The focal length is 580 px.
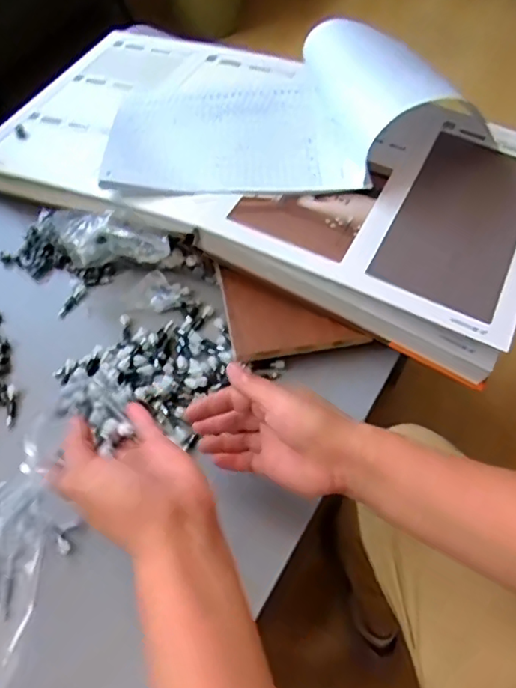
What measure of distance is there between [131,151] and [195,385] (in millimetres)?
286

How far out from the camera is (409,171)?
69.1 centimetres

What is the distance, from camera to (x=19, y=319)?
64.6cm

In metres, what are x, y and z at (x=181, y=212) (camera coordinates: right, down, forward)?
(-0.079, -0.137, 0.616)

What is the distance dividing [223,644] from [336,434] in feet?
0.577

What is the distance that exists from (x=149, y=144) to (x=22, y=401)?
1.056 feet

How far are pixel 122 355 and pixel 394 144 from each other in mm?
400

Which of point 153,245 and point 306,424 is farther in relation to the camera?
point 153,245

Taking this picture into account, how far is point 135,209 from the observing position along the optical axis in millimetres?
627

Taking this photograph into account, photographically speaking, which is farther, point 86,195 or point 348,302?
point 86,195

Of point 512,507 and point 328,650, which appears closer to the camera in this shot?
point 512,507

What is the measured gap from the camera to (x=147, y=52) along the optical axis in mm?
830

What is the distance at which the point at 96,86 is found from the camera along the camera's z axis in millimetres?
768

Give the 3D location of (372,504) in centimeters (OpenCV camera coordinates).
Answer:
(8.7, 12.2, 43.5)

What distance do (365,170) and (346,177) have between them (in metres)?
0.022

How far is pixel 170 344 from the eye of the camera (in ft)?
2.066

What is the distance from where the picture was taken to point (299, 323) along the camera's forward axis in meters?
0.600

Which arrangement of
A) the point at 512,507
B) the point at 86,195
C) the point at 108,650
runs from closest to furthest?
1. the point at 512,507
2. the point at 108,650
3. the point at 86,195

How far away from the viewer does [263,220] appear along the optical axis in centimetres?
61.9

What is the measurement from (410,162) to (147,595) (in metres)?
0.565

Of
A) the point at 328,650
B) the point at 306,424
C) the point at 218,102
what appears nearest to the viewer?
the point at 306,424

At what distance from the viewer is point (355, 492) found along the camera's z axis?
438 mm

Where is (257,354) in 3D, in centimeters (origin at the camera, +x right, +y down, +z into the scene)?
(-0.1, 1.1, 59.8)
